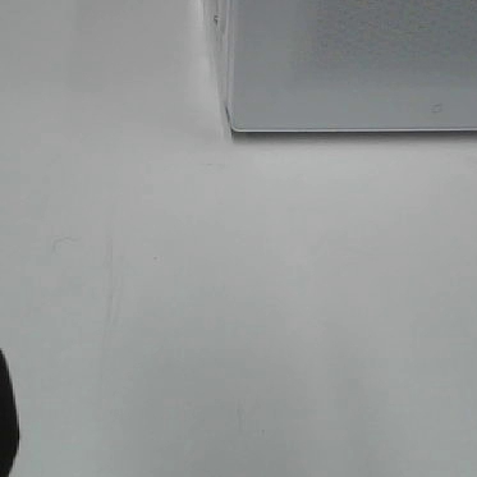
Where does the microwave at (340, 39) lie vertically with respect to the gripper's line of approach, according to the wrist camera? 0.035 m up
Should the hand be moved left or right to match up with the microwave? right
how much further does the gripper need to advance to be level with the microwave 0.405 m
